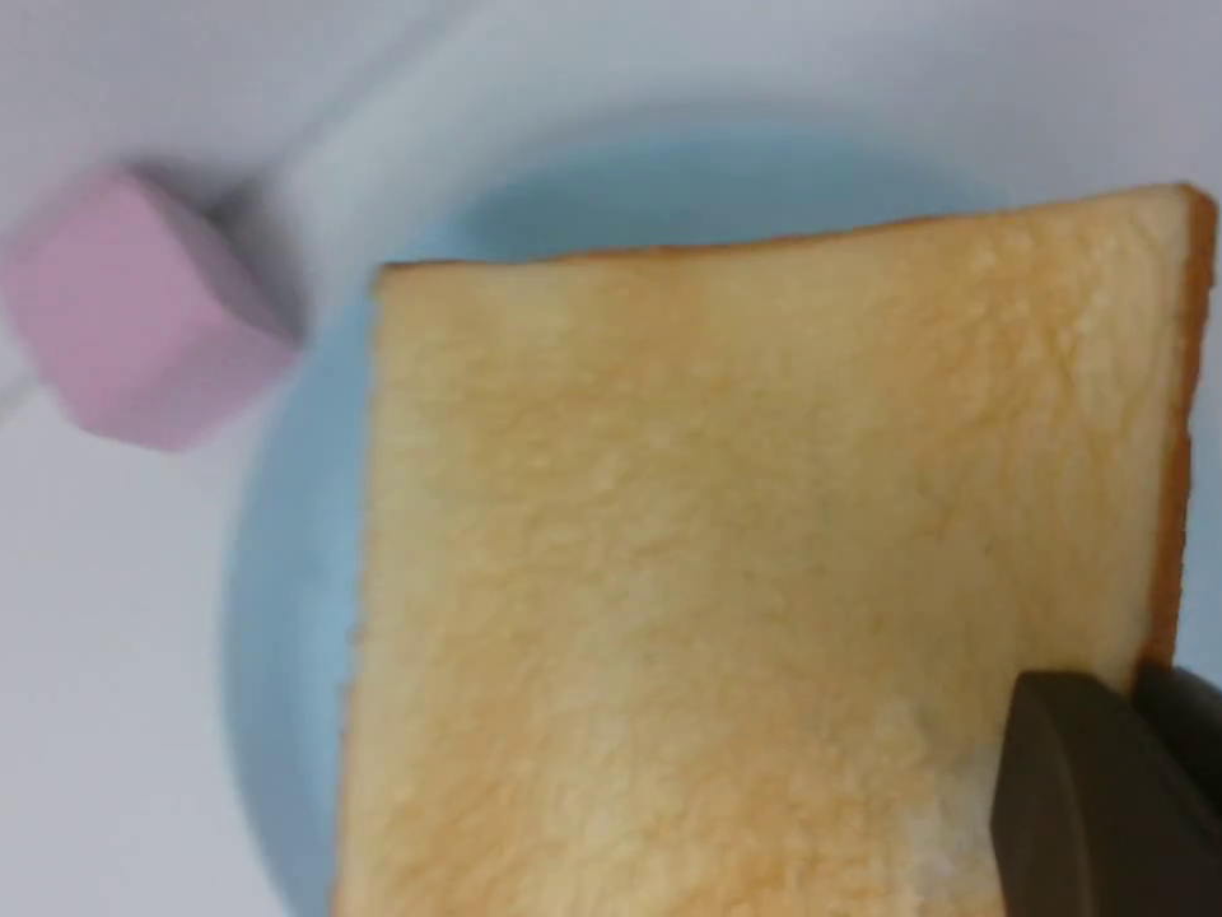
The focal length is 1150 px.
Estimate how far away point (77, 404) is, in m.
0.202
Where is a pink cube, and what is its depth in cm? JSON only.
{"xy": [154, 335], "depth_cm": 19.9}
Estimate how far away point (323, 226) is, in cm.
22.8
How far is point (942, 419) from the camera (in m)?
0.116
